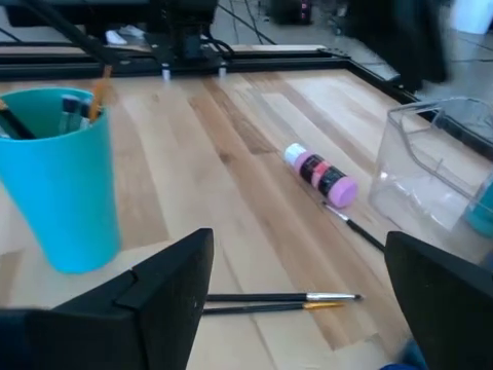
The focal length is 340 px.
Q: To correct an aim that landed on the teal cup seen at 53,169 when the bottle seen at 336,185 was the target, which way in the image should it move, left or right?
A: Right
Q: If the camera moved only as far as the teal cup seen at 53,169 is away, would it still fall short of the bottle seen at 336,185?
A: Yes
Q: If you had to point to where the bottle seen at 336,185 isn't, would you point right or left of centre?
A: Left
